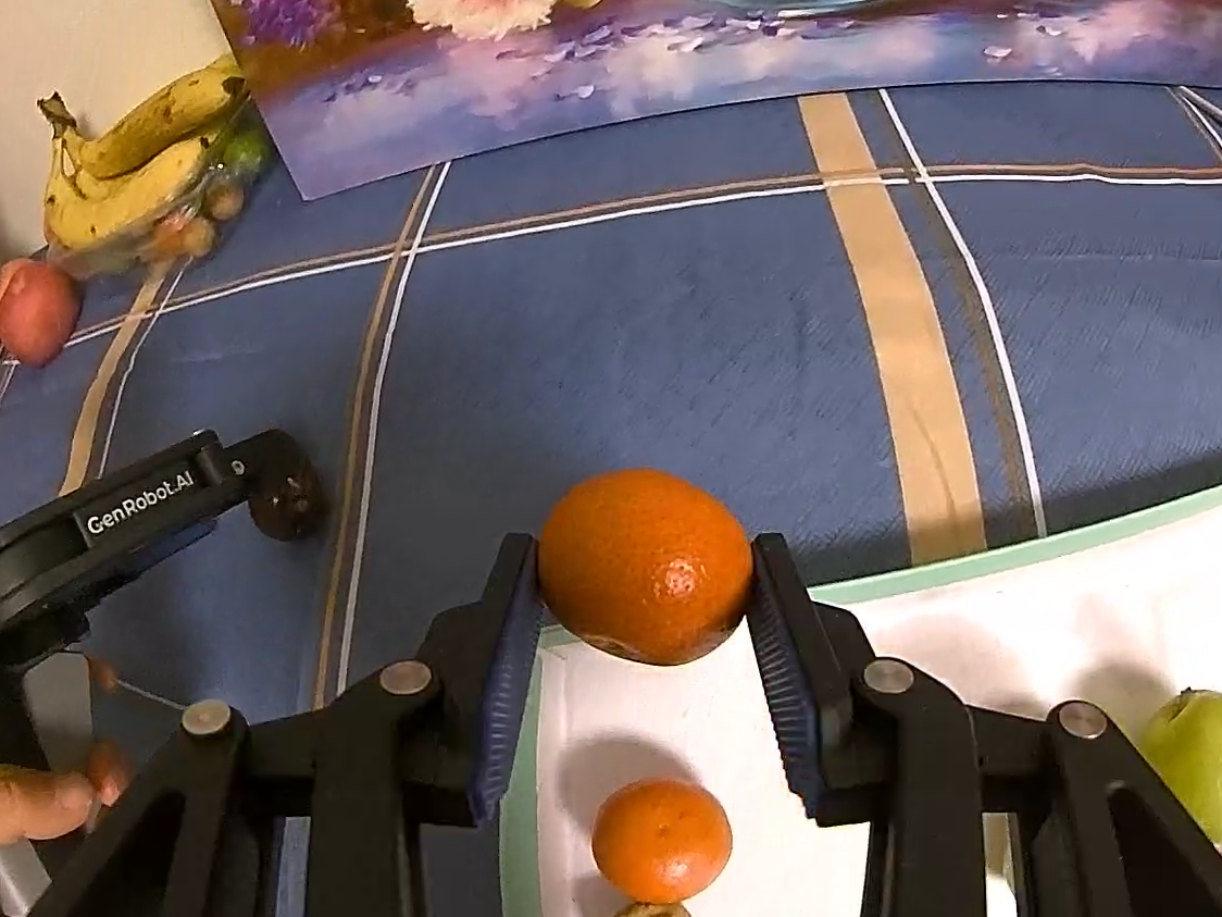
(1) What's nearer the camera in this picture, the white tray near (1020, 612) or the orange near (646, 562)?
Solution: orange
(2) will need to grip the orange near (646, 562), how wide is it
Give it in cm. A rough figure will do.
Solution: 4
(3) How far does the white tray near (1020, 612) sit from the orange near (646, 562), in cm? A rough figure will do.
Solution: 13
